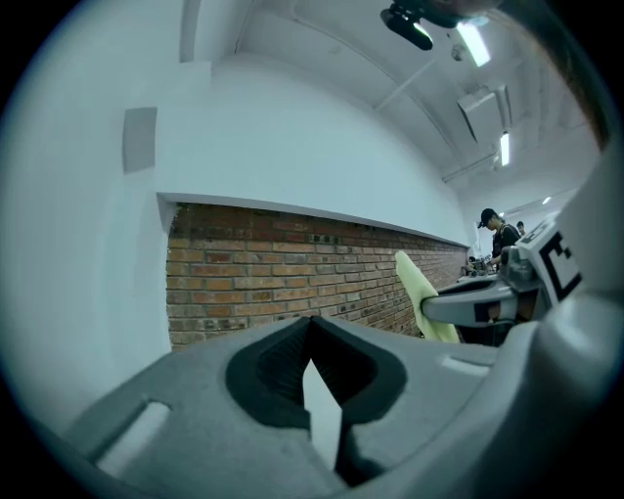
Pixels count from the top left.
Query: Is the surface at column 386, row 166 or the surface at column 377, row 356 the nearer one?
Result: The surface at column 377, row 356
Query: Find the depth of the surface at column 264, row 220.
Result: Approx. 0.703 m
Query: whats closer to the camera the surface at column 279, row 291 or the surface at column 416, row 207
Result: The surface at column 279, row 291
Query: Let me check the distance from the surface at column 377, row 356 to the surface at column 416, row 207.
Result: Approx. 1.618 m
